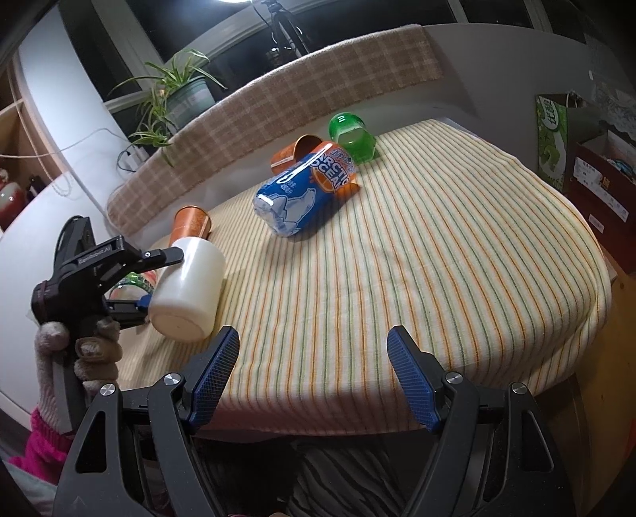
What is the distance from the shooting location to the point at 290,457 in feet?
0.72

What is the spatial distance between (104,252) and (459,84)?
0.64 m

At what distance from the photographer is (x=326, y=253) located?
24.1 centimetres

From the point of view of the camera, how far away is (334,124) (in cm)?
35.6

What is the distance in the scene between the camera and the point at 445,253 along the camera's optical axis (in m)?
0.18

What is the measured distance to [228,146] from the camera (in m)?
0.45

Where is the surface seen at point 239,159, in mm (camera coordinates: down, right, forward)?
(-227, -159, 479)

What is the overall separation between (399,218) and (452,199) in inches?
2.43

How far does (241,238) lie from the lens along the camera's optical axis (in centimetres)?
34.5

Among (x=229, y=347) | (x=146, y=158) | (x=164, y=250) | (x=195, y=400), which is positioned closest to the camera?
(x=195, y=400)

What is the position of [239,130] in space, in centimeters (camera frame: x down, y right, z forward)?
(-27.3, -15.0, 43.0)

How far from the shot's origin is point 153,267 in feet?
0.65

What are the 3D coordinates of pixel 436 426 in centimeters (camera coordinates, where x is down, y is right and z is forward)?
(4.9, 3.8, 5.5)

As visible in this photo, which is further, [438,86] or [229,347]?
[438,86]

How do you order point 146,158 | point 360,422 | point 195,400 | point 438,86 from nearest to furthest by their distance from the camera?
point 195,400 → point 360,422 → point 438,86 → point 146,158

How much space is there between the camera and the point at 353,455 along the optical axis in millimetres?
198

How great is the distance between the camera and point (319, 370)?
0.528 ft

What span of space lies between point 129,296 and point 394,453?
411mm

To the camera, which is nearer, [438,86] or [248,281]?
[248,281]

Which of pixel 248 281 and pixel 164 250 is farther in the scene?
pixel 248 281

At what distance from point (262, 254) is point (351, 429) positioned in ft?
0.70

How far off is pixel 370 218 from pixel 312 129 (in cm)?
30.0

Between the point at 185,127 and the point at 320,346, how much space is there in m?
0.52
